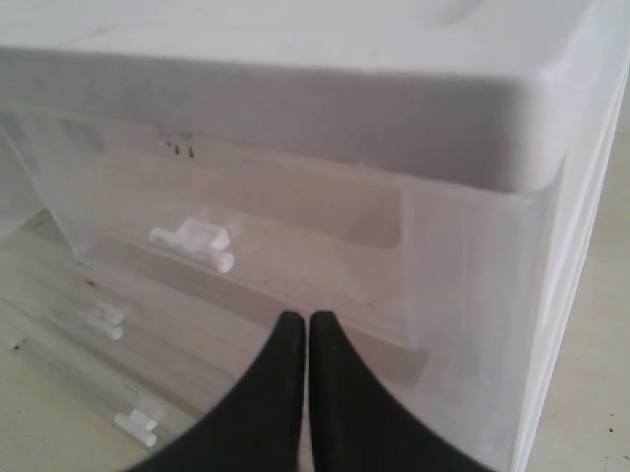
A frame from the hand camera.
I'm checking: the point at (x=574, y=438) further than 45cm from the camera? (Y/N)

N

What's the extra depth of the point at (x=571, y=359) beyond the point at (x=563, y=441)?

The front-to-back separation from the point at (x=563, y=441) back to the point at (x=571, y=359) is 3.8cm.

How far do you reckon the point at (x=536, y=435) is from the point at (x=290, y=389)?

The vector from the point at (x=536, y=435) to the point at (x=290, y=389) has a length of 22.8cm.

